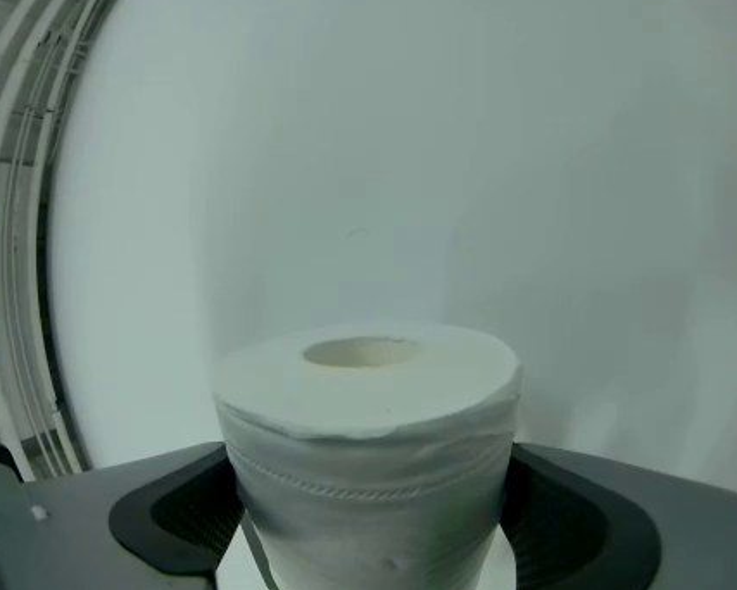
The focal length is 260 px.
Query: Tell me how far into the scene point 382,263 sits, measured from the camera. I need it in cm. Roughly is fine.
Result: ~16 cm
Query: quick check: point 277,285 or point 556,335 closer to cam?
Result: point 556,335
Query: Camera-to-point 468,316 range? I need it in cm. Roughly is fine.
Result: ~15 cm
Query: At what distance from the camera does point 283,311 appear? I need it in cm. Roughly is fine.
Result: ~18 cm
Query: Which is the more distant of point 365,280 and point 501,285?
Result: point 365,280
